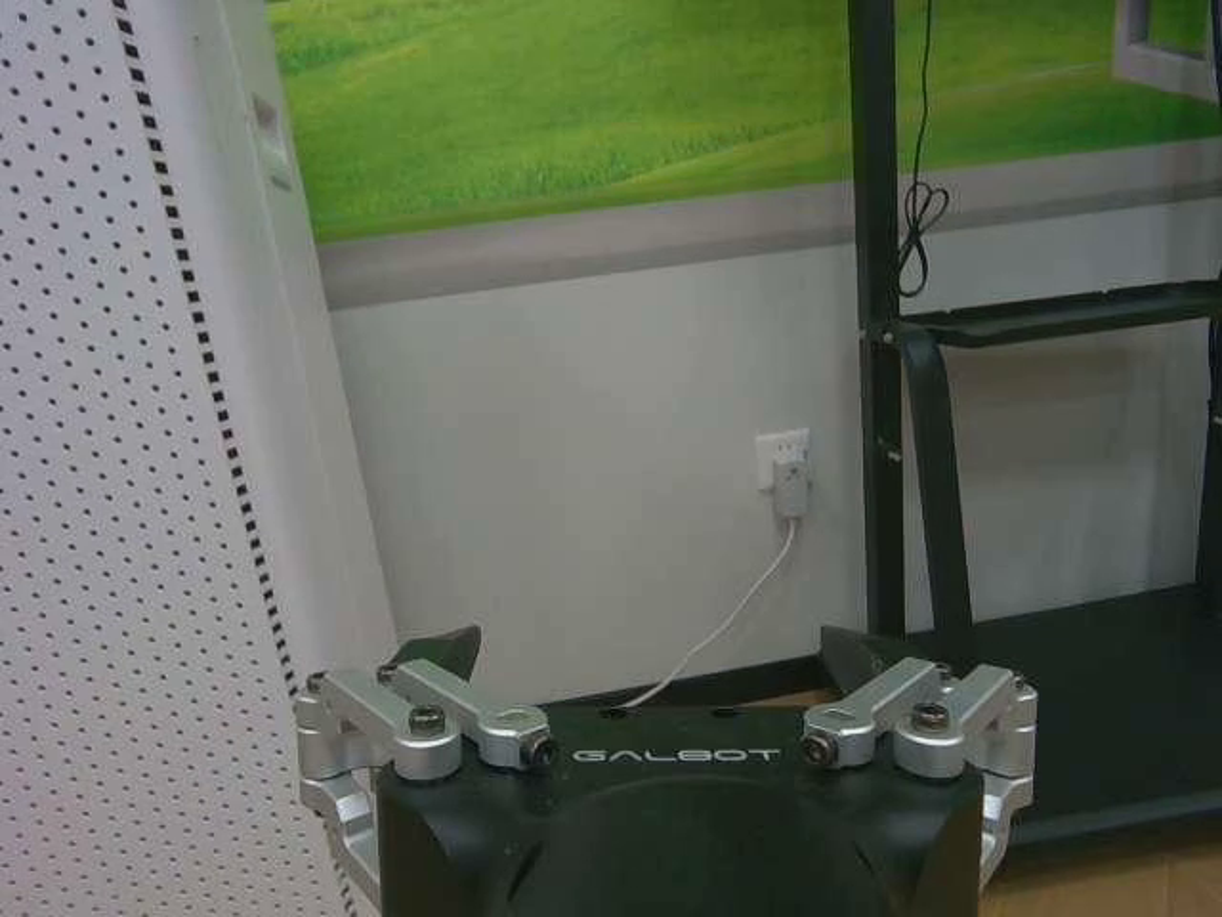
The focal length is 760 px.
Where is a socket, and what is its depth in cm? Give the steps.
Position in the image: (787, 447)
Opposite edges: (757, 459), (806, 459)
Span in the image = 806 − 757 = 49 px
True span ≈ 7.2 cm
Depth = focal length × true span ÷ span in the image = 760 × 7.2 ÷ 49 = 111.7 cm
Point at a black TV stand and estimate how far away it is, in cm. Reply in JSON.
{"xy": [1127, 669], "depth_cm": 103.0}
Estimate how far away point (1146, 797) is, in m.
0.820
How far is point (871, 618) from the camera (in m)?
1.085
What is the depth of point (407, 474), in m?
1.053
